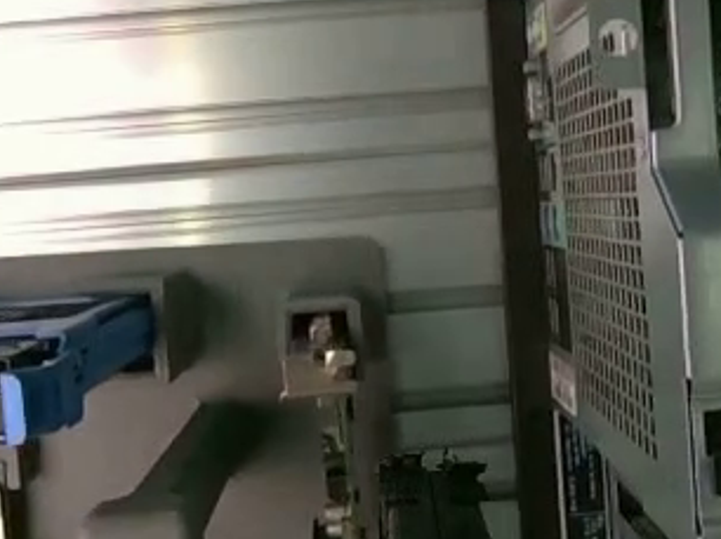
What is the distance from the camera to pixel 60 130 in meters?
0.370

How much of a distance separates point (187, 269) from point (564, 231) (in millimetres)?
148

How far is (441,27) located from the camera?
0.363m

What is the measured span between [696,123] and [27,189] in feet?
0.865

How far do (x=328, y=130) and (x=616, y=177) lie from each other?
14.9 cm

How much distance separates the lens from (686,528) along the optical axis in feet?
0.703

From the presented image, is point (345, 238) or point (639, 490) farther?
point (345, 238)

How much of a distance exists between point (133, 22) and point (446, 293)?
0.165 m

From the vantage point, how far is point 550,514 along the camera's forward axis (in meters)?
0.364

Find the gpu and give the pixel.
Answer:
(331, 373)

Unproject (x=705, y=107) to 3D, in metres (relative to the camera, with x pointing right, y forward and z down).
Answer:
(0.082, 0.216, -0.039)

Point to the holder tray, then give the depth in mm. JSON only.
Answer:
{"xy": [217, 424], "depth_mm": 348}

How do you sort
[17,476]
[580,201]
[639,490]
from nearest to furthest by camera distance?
[639,490], [580,201], [17,476]

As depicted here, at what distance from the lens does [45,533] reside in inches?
14.76

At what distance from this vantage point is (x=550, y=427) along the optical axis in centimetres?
36.1

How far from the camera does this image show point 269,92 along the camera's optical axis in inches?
14.47

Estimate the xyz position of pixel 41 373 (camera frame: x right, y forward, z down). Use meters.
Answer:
(-0.074, 0.217, 0.024)

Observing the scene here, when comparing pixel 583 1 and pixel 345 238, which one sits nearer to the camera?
pixel 583 1

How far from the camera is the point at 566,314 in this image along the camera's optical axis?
325mm
